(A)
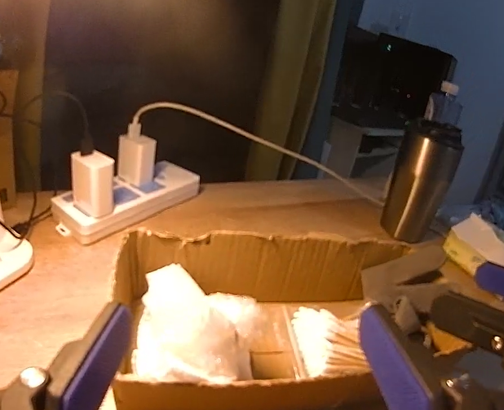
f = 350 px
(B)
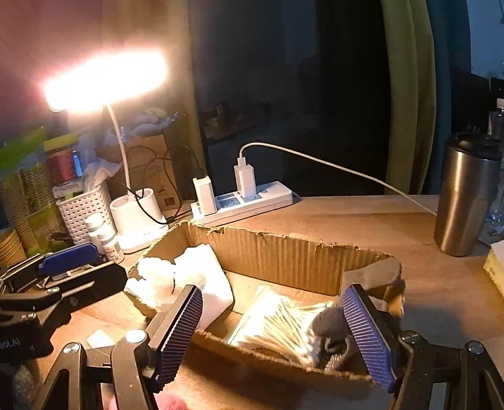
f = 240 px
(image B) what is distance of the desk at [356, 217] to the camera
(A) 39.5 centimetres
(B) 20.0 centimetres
A
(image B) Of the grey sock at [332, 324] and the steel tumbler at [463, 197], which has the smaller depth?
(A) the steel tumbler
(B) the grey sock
B
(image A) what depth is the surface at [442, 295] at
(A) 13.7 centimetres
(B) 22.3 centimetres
A
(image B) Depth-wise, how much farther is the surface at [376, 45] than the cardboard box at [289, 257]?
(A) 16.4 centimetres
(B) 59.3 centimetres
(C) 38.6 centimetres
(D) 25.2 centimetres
C
